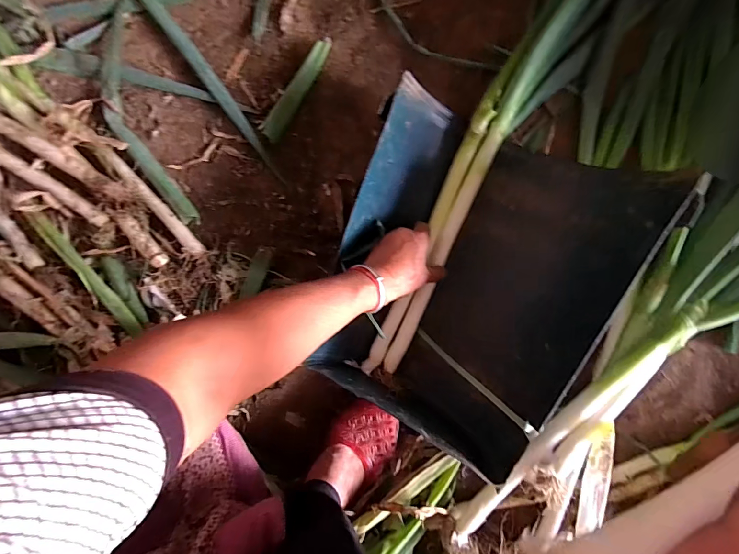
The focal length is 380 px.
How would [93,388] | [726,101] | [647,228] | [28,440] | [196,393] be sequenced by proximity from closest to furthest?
[28,440], [93,388], [196,393], [647,228], [726,101]

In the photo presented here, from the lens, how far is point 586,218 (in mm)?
442

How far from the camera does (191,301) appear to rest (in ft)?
1.836

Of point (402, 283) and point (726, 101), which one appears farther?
point (726, 101)

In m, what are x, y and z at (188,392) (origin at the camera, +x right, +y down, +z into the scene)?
(-0.110, 0.070, 0.230)

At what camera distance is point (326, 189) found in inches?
21.33

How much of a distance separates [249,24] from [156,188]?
26.8 centimetres

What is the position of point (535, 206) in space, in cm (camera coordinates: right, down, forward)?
(21.1, -9.0, 48.6)

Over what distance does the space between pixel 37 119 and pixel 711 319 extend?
2.959ft

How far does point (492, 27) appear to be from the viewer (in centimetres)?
51.5

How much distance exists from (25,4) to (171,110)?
272 mm

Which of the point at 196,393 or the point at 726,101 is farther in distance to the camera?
the point at 726,101

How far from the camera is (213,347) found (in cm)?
25.3

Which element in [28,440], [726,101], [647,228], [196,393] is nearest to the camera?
[28,440]

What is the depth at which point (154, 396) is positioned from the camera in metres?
0.201

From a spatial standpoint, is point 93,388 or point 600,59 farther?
point 600,59

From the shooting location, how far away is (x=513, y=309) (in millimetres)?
471

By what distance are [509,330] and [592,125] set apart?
0.296 metres

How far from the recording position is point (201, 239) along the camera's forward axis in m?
0.549

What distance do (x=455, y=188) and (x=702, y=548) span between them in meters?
0.407

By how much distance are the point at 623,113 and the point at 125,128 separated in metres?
0.689

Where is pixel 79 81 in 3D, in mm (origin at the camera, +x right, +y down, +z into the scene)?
(-431, -292, 561)

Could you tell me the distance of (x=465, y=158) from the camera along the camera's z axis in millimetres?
492
